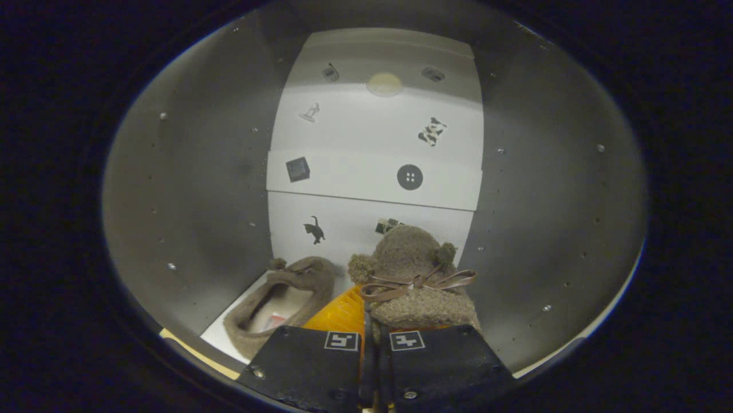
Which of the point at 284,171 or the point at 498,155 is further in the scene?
the point at 284,171

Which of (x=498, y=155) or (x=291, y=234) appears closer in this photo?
(x=498, y=155)

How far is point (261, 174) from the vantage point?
0.784 feet

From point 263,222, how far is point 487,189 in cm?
34.6

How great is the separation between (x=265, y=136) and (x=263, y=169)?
5.9cm

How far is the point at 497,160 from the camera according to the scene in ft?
0.662

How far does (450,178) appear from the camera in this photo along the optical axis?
23.9 centimetres

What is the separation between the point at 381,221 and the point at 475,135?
20.7 centimetres

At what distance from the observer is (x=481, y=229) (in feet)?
0.768

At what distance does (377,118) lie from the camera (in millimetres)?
226

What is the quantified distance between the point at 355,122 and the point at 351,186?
0.104 metres

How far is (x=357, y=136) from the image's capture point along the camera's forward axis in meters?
0.233

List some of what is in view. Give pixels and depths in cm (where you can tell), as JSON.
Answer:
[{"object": "side walls", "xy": [549, 200]}, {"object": "white shelf", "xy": [372, 180], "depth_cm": 24.5}, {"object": "shoe cabinet", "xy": [189, 190]}, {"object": "brown fuzzy shoe", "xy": [415, 270]}]

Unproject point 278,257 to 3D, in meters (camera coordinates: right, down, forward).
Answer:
(-0.166, 0.098, 0.289)

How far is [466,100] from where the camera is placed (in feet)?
0.685

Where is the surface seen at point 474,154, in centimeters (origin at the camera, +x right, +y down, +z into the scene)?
(15.1, -9.3, 22.9)

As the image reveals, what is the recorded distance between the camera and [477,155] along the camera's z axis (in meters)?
0.230
